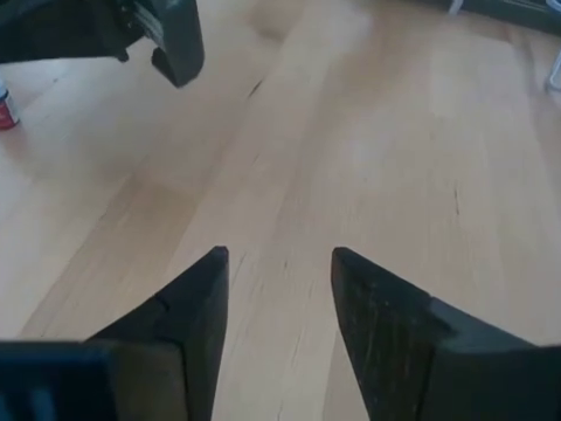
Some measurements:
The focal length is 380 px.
Of the spot at pixel x=270, y=266 and the spot at pixel x=458, y=218, the one sitting further away is the spot at pixel x=458, y=218.
Relative to the camera, the spot at pixel x=187, y=261 sits at a depth of eight inches.
Of the spot at pixel x=124, y=218 and the spot at pixel x=198, y=295, the camera is farther from the spot at pixel x=124, y=218.
Relative to the camera, the spot at pixel x=215, y=180 sits at a depth of ten inches.
The spot at pixel x=215, y=364 is at a depth of three inches.
